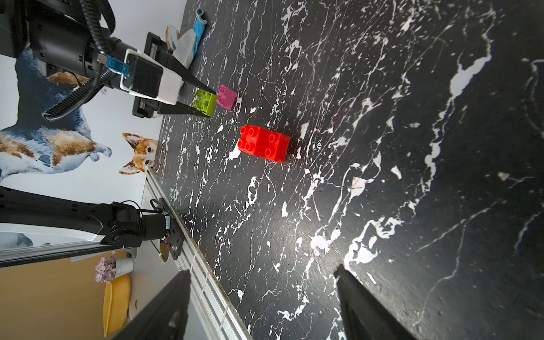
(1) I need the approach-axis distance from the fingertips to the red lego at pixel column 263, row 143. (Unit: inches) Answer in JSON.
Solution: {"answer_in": 6.1}
